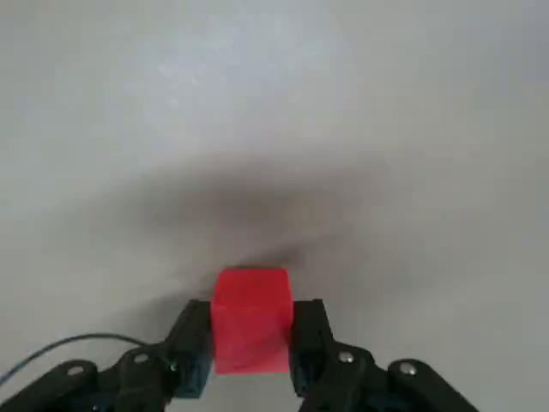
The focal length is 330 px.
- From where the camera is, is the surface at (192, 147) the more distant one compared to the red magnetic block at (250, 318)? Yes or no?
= Yes.
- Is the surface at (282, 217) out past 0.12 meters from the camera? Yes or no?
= Yes.
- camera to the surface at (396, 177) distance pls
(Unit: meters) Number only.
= 0.178
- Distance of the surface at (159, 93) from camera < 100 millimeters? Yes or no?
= No.
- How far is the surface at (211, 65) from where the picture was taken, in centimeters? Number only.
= 15.7
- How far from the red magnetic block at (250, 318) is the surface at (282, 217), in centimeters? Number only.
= 6.4
